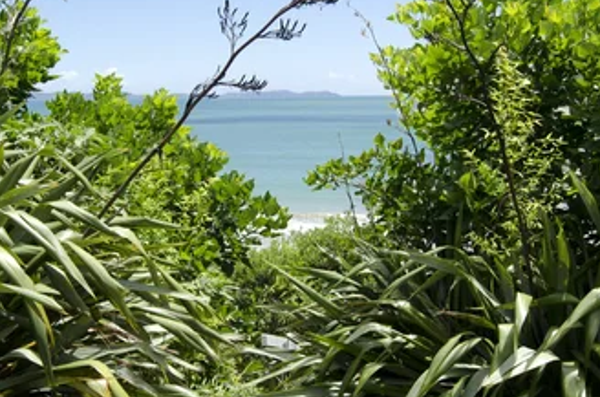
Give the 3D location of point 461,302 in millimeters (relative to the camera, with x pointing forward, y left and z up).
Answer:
(4841, -786, -508)

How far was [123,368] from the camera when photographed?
354 cm

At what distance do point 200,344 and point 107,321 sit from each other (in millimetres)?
349

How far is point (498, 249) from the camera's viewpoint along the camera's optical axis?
4965 millimetres

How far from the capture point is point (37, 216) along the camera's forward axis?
3.50 m

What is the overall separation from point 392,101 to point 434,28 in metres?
0.70

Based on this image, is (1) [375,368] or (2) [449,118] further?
(2) [449,118]

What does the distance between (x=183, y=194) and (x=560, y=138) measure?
8.57ft

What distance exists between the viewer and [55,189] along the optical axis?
375cm

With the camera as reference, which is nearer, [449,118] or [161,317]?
[161,317]

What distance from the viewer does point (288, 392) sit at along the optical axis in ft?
15.8

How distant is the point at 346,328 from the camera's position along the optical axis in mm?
4913

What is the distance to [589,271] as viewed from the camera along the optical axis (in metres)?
4.68

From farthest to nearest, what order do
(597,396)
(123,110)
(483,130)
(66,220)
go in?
(123,110) → (483,130) → (597,396) → (66,220)

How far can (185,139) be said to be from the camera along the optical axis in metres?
6.88

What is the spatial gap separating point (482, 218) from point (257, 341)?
78.7 inches

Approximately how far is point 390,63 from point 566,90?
1.10 m

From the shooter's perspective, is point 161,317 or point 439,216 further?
point 439,216

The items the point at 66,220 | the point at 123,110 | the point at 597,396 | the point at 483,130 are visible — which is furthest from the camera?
the point at 123,110

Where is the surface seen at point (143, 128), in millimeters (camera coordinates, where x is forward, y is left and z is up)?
(6809, 1085, 482)

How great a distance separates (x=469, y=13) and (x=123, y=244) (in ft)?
7.41

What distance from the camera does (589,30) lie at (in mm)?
5001

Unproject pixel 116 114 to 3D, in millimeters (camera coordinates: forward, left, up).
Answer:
(6588, 1235, 565)
